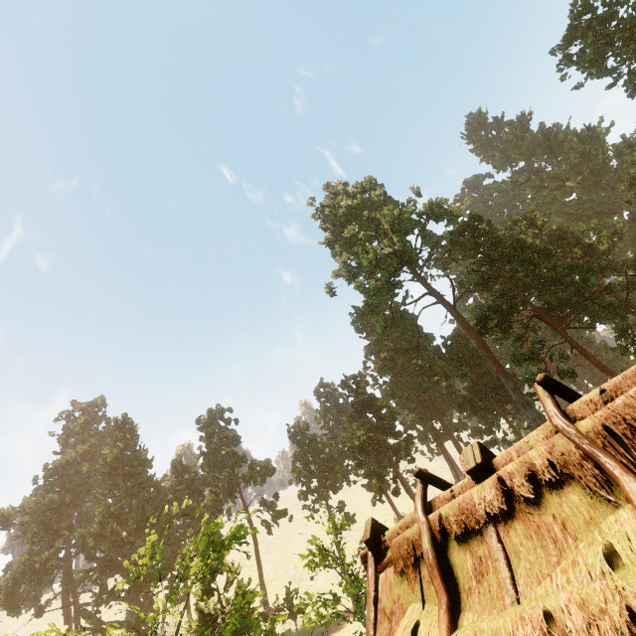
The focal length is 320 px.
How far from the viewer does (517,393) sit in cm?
3180

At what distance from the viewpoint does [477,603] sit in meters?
2.94

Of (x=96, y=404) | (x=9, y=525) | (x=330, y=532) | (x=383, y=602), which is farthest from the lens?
(x=96, y=404)

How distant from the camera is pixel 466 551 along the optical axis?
335 centimetres

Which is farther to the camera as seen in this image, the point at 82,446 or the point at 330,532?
the point at 82,446

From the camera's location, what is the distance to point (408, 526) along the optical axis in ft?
13.8

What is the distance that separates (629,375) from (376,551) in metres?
3.86

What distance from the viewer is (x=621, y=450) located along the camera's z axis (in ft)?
8.32

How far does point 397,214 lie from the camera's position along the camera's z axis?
36.8 m

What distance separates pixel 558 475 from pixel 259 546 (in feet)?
287

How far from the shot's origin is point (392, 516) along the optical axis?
258 ft

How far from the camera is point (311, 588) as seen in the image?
49.6m

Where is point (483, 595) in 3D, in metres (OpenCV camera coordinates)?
(1.53, 2.57, 2.94)

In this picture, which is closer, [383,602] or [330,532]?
[383,602]

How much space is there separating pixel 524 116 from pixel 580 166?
21.5 meters

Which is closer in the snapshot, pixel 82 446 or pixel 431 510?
pixel 431 510

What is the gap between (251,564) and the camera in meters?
65.1

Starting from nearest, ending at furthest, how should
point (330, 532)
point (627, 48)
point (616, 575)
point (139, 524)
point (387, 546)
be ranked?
point (616, 575)
point (387, 546)
point (330, 532)
point (627, 48)
point (139, 524)

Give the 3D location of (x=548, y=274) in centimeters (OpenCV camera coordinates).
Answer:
(2219, -417, 3067)

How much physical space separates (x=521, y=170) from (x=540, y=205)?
39.1 feet

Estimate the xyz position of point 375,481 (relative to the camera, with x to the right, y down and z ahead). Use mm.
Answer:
(7738, 22137, 43062)

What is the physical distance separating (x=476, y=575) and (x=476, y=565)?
3.2 inches

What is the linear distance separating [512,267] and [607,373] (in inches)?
447
